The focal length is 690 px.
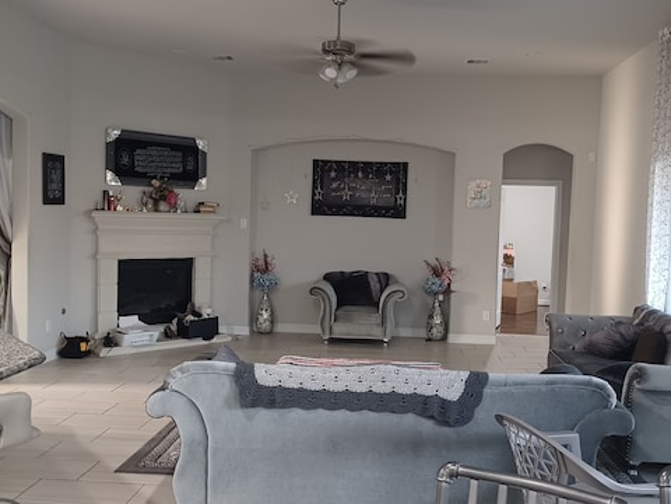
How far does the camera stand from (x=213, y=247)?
829 centimetres

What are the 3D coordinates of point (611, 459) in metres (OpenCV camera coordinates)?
(1.68, 1.26, 4.14)

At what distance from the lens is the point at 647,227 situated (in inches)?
235

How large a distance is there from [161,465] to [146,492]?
1.17 feet

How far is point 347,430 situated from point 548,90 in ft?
20.6

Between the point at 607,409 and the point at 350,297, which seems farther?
the point at 350,297

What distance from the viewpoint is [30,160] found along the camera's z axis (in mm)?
6354

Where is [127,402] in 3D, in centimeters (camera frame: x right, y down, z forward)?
(-160, 116, 538)

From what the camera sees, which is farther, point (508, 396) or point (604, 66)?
point (604, 66)

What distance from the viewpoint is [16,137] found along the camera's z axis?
632cm

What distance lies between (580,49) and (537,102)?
144cm

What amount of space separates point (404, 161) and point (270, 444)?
237 inches

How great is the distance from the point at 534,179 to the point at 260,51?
400 centimetres

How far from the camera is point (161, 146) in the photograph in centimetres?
779

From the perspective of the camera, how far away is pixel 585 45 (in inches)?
253

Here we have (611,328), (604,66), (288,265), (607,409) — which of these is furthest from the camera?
(288,265)

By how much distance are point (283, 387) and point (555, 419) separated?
114 centimetres

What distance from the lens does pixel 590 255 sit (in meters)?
8.03

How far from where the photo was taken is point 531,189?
12276 millimetres

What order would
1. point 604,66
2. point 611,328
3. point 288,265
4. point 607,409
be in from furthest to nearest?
point 288,265 > point 604,66 > point 611,328 > point 607,409

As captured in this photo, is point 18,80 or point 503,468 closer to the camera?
point 503,468

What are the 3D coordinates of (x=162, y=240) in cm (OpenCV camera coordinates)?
(-192, -13, 777)

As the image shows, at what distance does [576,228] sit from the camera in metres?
8.13
